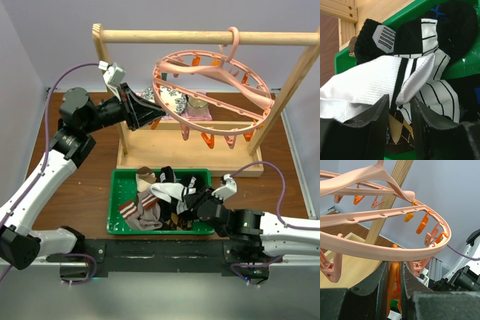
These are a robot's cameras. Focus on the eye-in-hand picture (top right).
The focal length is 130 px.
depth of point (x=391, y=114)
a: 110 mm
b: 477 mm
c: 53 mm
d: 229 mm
d: 229 mm
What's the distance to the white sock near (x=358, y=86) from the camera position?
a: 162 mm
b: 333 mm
a: 162 mm
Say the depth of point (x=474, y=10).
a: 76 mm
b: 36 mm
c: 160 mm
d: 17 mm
c: 160 mm
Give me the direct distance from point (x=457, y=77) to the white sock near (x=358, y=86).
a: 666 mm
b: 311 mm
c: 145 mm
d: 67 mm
c: 145 mm
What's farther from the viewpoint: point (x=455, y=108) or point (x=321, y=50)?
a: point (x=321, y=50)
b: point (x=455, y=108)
a: point (x=321, y=50)
